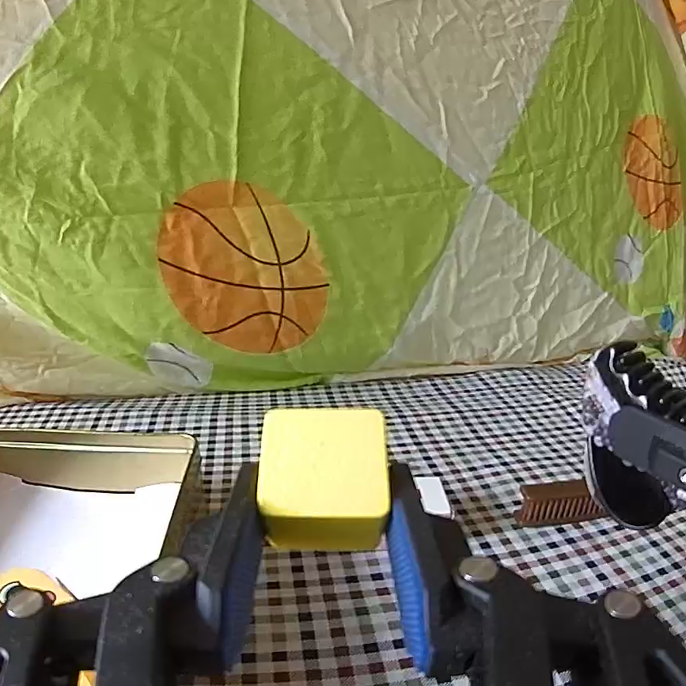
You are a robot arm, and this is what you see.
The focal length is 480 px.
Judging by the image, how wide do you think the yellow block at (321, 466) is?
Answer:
2.9 centimeters
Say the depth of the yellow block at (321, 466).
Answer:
10.6 centimeters
